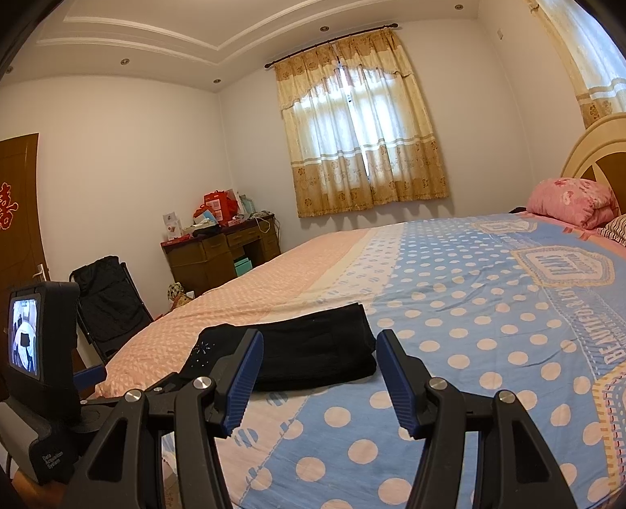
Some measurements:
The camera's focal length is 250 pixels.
Work out how far the point at (154, 337) is from the camera's viewpoint.
Answer: Approx. 49 centimeters
Could you tell me how far apart the point at (175, 144) and the bed at (477, 355) really are?
Answer: Approx. 294 centimeters
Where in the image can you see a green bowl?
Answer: Not found
Tell me which of the point at (458, 215) and the point at (178, 372) is more distant from the lens.
Answer: The point at (458, 215)
I want to know how far the pants at (315, 355) is from the camera.
Answer: Approx. 33 centimeters
